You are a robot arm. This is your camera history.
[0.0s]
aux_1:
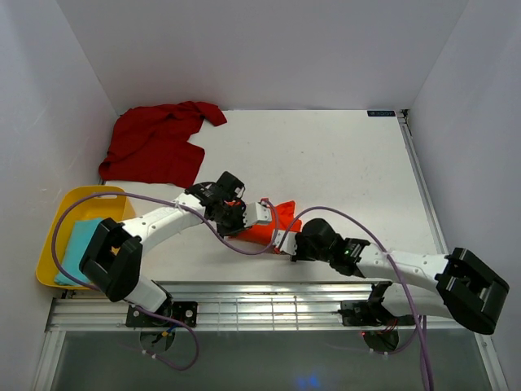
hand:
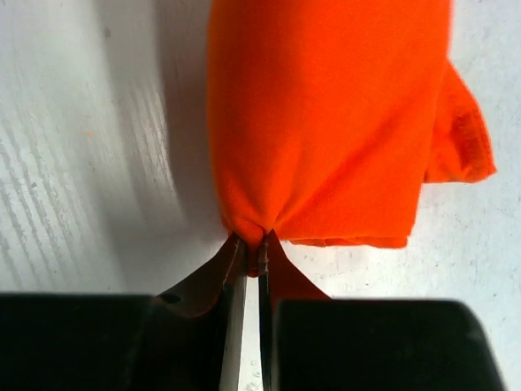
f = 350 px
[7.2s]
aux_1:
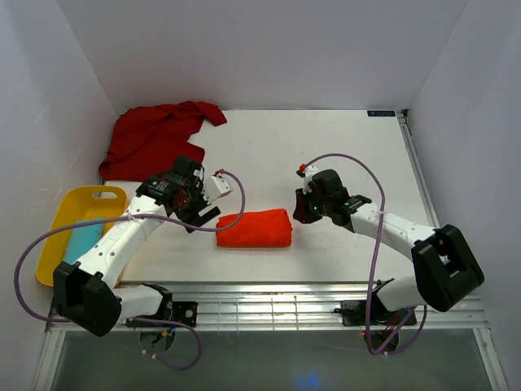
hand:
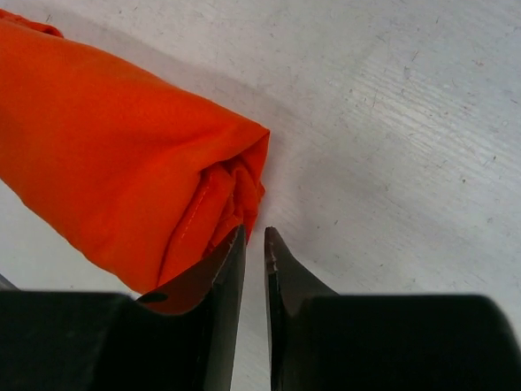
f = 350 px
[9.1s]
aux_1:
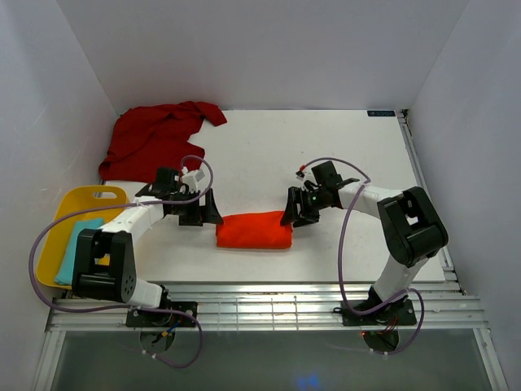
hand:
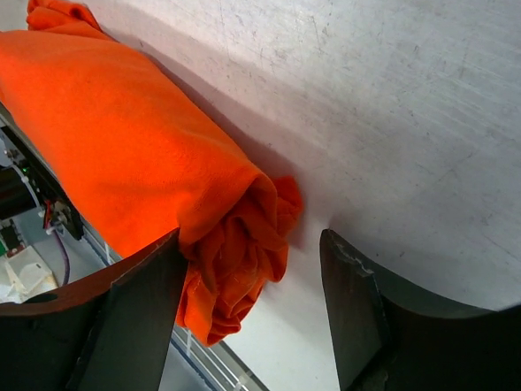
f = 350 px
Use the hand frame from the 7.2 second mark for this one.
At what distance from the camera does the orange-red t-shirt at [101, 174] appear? 17.3cm
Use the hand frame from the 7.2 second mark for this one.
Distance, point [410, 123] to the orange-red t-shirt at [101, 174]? 15.9cm
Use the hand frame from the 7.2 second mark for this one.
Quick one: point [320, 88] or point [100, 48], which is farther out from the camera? point [100, 48]
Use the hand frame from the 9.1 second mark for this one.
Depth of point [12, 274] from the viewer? 79.2cm
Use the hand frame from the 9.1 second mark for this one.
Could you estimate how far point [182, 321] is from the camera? 16.4cm
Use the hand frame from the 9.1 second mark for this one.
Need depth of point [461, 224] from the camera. 11.0cm
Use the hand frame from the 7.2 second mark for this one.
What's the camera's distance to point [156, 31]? 21.5cm
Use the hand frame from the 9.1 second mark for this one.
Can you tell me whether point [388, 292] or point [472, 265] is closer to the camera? point [388, 292]
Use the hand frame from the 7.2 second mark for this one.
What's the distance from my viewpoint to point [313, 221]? 20.1cm
